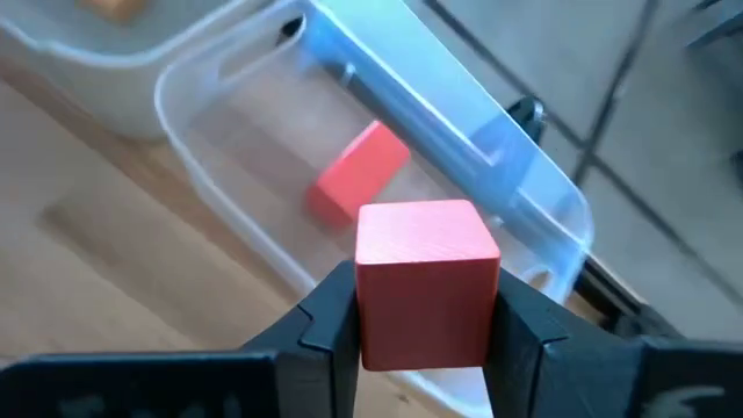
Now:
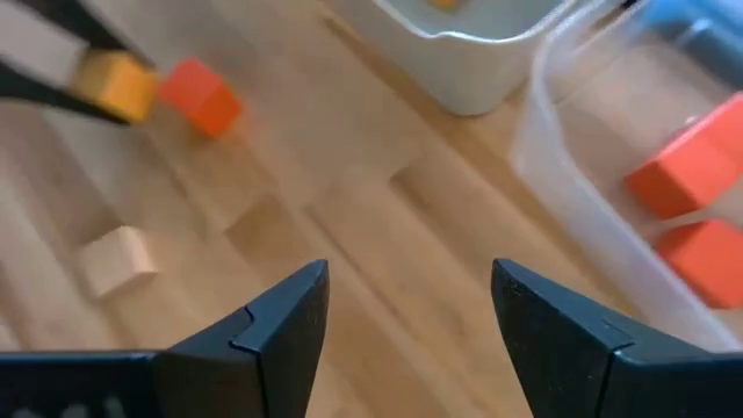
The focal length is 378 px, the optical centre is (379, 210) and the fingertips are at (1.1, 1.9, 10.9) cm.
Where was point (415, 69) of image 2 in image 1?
[61, 86]
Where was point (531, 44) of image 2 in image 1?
[152, 69]
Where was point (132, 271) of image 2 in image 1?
out of view
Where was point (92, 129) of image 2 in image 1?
out of view
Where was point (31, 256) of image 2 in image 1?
out of view
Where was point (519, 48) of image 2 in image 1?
[146, 73]
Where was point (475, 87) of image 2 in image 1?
[130, 109]
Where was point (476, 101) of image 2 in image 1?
[141, 125]
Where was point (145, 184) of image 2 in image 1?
out of view
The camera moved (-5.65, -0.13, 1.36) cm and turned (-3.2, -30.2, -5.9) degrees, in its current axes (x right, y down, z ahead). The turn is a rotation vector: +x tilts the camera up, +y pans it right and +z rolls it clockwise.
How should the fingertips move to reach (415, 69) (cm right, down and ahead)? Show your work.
Same point in image 1: (61, 86)
Lens distortion: small
With the camera's turn undone = (61, 86) rotated by (3.2, 30.2, 5.9) degrees = (322, 76)
Disparity in x = 322 − 415 = -93 px
Pixels from centre = 322 − 379 = -57 px
Depth = (focal length × move right − pixels from centre × move ahead) ÷ disparity = (378 × (-5.65) − (-57) × 1.36) ÷ (-93) = (-2135.7 − (-77.52)) ÷ (-93) = -2058.18 ÷ (-93) = 22.1 cm
Right of the camera = (x − centre x) × depth ÷ focal length = (415 − 379) × 22.1 ÷ 378 = 2.1 cm
Down from the camera = (y − centre y) × depth ÷ focal length = (69 − 210) × 22.1 ÷ 378 = -8.2 cm
From the fingertips = (right, down, depth) − fingertips = (2.1, -8.2, 22.1) − (1.1, 1.9, 10.9) = (1.0, -10.1, 11.2) cm
Between the fingers? no
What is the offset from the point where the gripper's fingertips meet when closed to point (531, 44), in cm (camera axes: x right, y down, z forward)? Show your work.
Same point in image 1: (152, 69)
Lens distortion: small
With the camera's turn undone = (152, 69) rotated by (3.2, 30.2, 5.9) degrees = (386, 55)
Disparity in x = 386 − 531 = -145 px
Pixels from centre = 386 − 379 = 7 px
Depth = (focal length × move right − pixels from centre × move ahead) ÷ disparity = (378 × (-5.65) − 7 × 1.36) ÷ (-145) = (-2135.7 − 9.52) ÷ (-145) = -2145.22 ÷ (-145) = 14.8 cm
Right of the camera = (x − centre x) × depth ÷ focal length = (531 − 379) × 14.8 ÷ 378 = 6.0 cm
Down from the camera = (y − centre y) × depth ÷ focal length = (44 − 210) × 14.8 ÷ 378 = -6.5 cm
From the fingertips = (right, down, depth) − fingertips = (6.0, -6.5, 14.8) − (1.1, 1.9, 10.9) = (4.9, -8.4, 3.9) cm
Between the fingers? no
